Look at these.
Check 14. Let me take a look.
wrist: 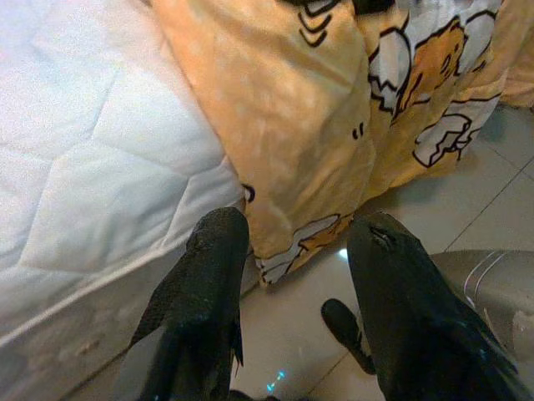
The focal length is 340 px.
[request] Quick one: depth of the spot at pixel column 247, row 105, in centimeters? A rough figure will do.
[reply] 33
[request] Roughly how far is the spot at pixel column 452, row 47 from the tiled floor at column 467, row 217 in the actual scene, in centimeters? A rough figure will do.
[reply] 61
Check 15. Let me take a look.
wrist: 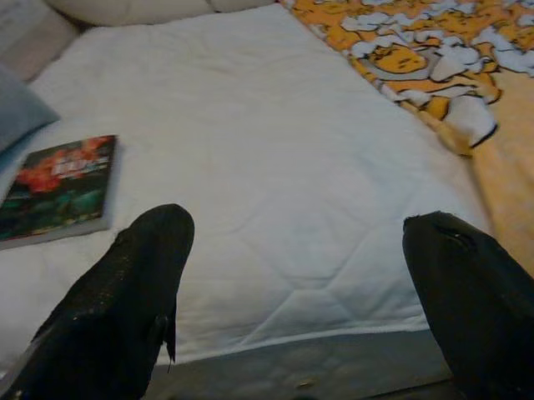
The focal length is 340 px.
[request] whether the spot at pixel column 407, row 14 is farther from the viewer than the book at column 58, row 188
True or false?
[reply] True
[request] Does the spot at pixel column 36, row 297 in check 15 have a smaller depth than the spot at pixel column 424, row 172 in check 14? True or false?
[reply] True
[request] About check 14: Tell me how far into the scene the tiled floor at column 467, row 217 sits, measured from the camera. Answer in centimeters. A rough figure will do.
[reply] 96
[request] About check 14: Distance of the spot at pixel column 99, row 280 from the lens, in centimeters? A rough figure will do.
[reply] 31
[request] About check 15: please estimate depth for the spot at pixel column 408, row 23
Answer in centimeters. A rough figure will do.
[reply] 91
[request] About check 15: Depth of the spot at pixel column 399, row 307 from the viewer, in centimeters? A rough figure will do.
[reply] 39
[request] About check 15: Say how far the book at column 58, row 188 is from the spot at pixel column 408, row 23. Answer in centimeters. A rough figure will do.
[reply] 93
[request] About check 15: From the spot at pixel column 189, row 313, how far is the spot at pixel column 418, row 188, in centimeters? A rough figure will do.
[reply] 32
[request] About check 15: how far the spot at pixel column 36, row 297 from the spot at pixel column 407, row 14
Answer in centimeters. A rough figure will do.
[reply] 109
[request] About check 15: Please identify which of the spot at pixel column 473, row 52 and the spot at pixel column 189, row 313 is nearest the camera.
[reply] spot at pixel column 189, row 313
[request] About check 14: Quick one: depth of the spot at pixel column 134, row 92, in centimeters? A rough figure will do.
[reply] 31
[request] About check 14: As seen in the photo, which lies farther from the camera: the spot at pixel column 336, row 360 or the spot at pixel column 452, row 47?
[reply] spot at pixel column 336, row 360
